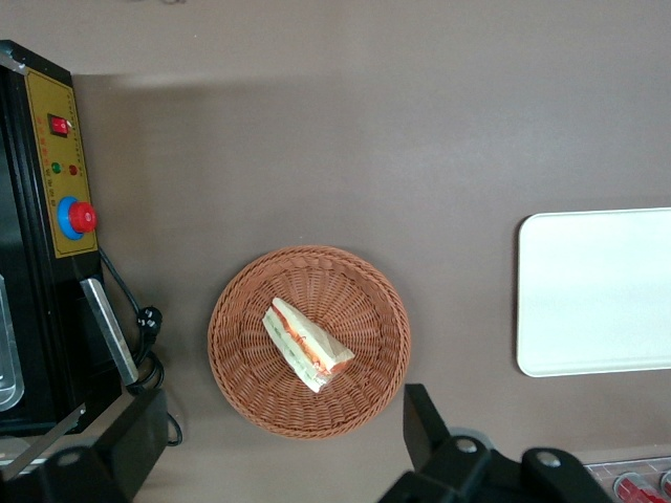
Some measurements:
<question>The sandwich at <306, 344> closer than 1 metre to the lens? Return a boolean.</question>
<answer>true</answer>
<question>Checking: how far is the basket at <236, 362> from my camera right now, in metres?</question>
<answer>0.616 metres</answer>
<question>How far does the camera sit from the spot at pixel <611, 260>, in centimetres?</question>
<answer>63.9 centimetres</answer>
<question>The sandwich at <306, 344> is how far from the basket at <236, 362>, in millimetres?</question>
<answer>140 millimetres</answer>
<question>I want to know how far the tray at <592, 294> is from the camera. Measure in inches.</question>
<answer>25.4 inches</answer>
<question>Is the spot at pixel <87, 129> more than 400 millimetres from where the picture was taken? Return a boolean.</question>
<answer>true</answer>
